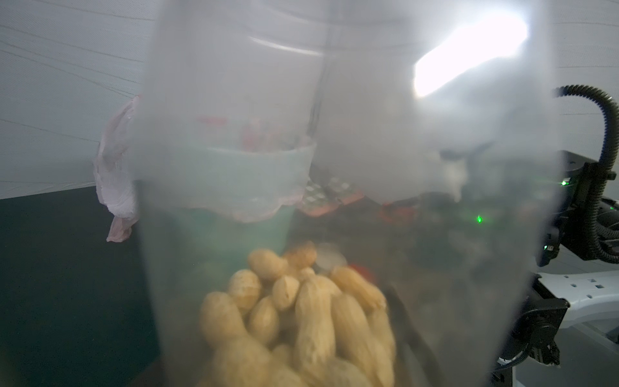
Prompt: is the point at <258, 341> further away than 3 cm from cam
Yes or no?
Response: yes

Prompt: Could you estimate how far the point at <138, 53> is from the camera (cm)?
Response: 45.2 cm

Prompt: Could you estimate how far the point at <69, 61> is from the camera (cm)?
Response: 39.1 cm

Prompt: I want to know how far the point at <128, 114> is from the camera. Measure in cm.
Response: 23.1 cm

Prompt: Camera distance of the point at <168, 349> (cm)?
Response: 7.5 cm

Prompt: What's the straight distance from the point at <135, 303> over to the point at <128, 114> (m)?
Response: 0.256 m

